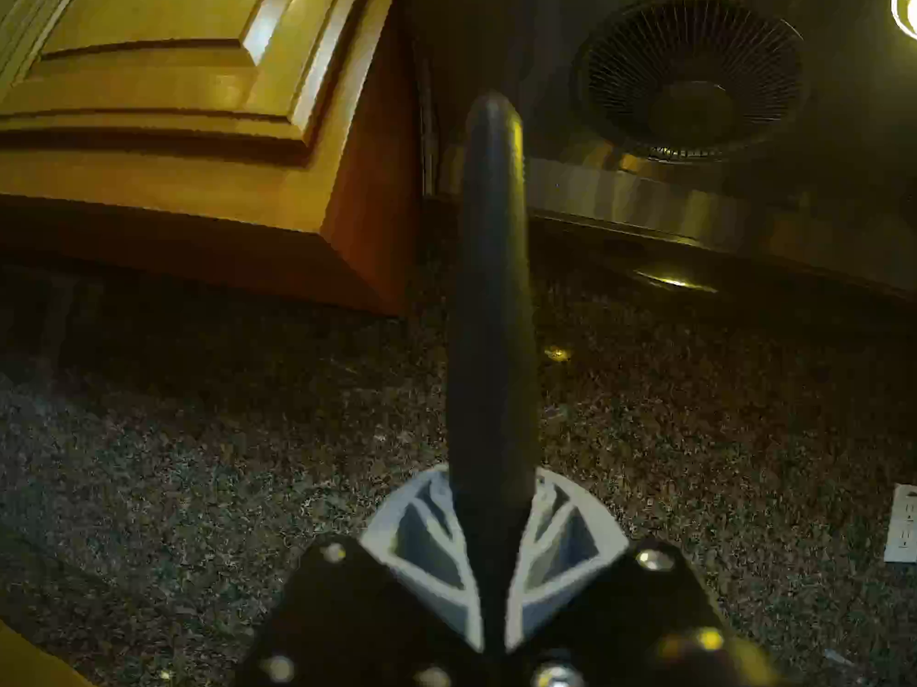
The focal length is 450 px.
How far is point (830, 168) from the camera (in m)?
0.426
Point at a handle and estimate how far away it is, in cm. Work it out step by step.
Position in the image: (490, 354)
Opposite edges: (448, 373), (535, 373)
Span in pixels = 535 - 448 = 87 px
Physical span ≈ 2.0 cm
Distance from the camera = focal length · physical span / span in pixels = 450 · 2.0 / 87 = 10.3 cm
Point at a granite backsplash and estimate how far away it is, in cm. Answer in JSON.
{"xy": [166, 433], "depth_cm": 55.5}
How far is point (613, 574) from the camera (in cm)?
7.3
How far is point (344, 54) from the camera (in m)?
0.319
